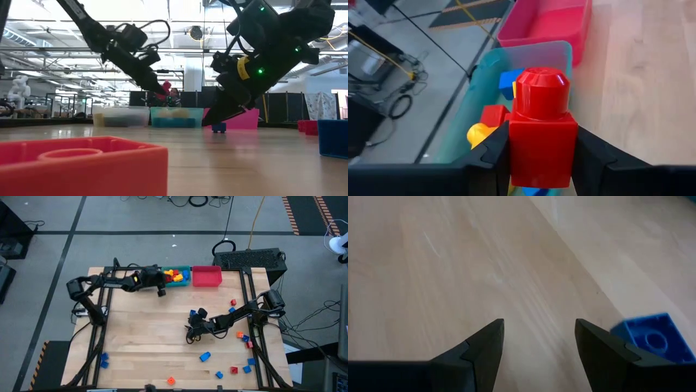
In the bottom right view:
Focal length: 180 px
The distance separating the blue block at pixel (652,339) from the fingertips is 7.1 centimetres.
